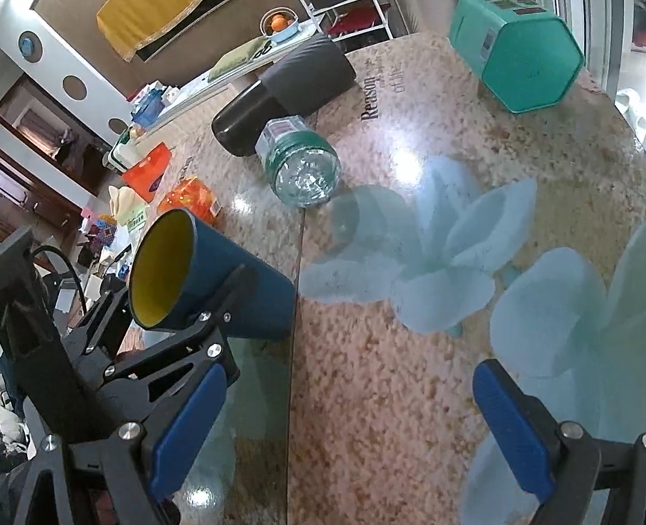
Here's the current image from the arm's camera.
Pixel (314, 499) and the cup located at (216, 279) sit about 16.7 centimeters from each other.
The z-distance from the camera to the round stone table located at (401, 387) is 19.4 centimeters.
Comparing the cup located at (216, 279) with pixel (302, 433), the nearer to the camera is the cup located at (216, 279).
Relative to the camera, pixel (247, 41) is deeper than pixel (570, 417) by 152.0 centimeters.
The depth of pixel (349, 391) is 21.0 centimeters.
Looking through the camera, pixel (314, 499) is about 18.5 centimeters away.
